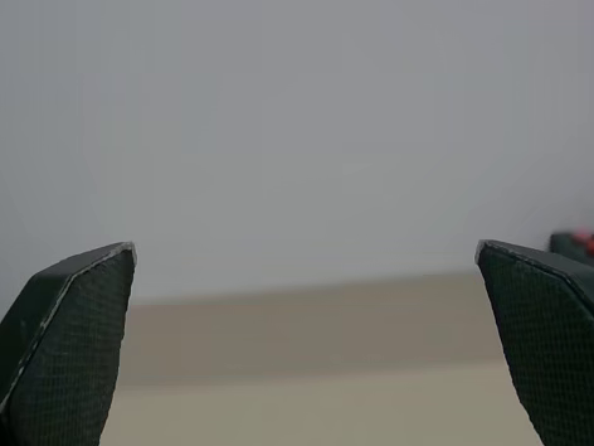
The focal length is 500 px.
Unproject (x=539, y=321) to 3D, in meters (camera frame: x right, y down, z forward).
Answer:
(0.039, 0.016, 0.083)

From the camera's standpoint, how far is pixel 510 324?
9.3 cm

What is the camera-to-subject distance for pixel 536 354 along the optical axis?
0.084 metres

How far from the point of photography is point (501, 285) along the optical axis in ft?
0.316

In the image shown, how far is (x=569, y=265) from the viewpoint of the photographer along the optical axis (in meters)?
0.081

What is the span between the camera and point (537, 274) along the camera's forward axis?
8.3 centimetres

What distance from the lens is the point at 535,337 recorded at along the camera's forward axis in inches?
3.31

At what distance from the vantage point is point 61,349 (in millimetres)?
65

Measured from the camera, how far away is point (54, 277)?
72 millimetres

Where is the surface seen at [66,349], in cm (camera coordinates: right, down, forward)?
(-3.2, 1.8, 6.6)

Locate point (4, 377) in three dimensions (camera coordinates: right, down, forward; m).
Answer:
(-0.034, 0.018, 0.056)

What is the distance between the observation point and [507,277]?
3.68 inches
